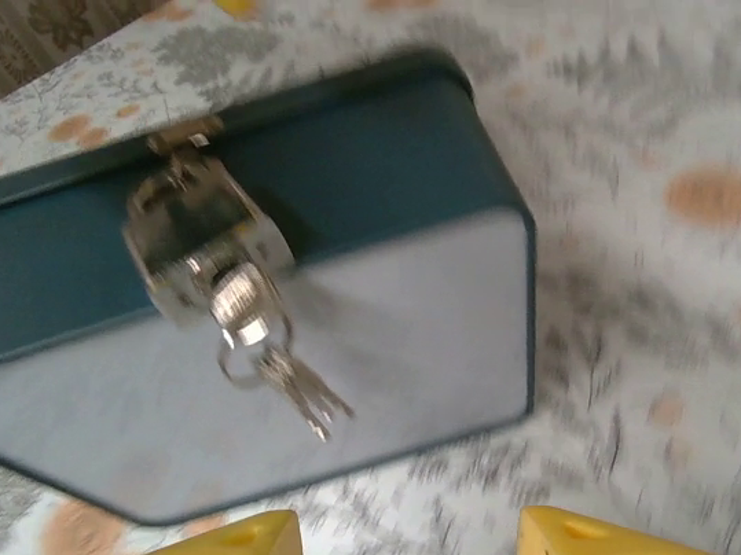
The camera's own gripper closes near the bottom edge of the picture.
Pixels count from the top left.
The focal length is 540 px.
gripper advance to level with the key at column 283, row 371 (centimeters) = 3.5
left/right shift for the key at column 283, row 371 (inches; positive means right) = -1.1
